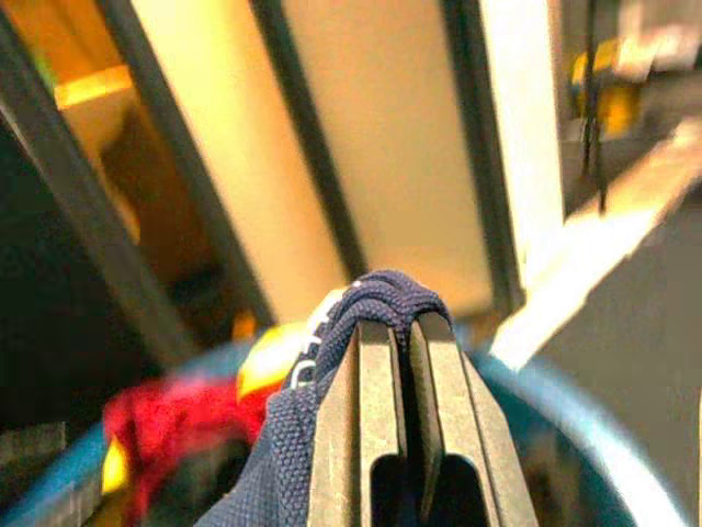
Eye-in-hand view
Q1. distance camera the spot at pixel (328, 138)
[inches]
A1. 34.9 in

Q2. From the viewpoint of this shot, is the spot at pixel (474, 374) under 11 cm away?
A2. yes

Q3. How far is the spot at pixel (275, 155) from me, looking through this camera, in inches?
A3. 33.7 in

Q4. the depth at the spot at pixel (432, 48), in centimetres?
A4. 85.6 cm

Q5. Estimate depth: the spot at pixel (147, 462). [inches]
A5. 9.4 in

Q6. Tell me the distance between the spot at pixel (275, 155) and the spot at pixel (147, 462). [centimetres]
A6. 69.1 cm

